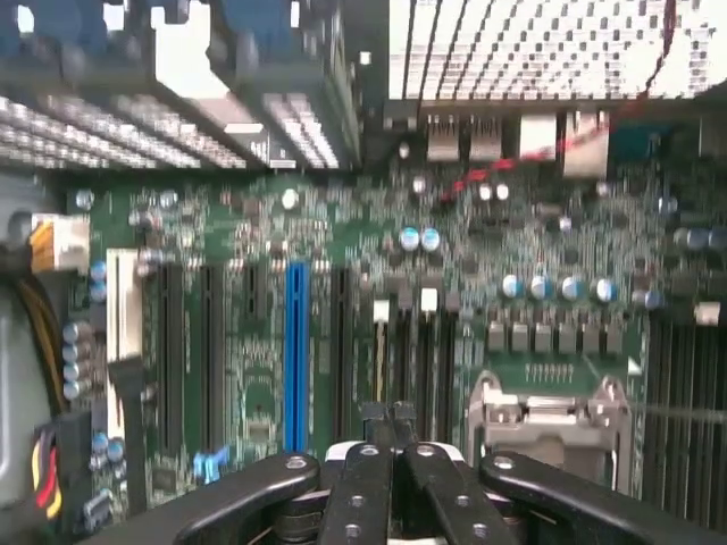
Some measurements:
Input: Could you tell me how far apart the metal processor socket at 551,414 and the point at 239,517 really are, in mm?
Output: Estimated: 164 millimeters.
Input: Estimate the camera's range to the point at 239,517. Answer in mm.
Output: Approximately 83 millimeters.
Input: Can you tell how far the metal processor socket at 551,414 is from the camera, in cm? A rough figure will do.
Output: Close to 20 centimeters.
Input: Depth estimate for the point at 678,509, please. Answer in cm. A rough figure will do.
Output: Roughly 20 centimeters from the viewpoint.
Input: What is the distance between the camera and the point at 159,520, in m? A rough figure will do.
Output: Close to 0.08 meters.
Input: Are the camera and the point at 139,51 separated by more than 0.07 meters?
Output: Yes
